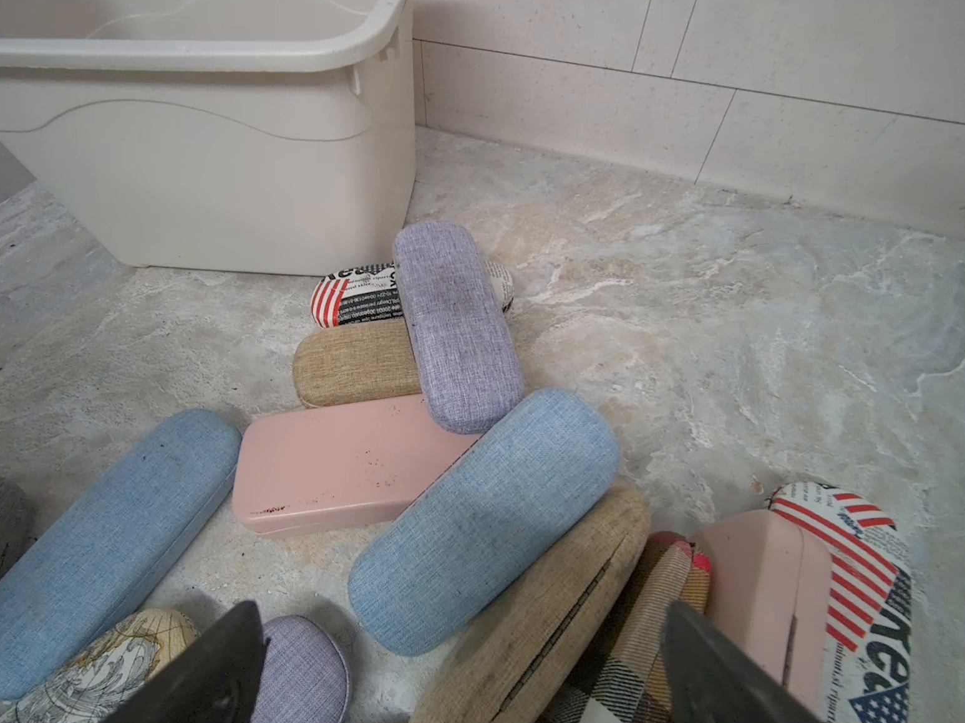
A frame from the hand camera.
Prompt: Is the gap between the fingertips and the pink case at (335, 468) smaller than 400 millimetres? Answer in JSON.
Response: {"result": true}

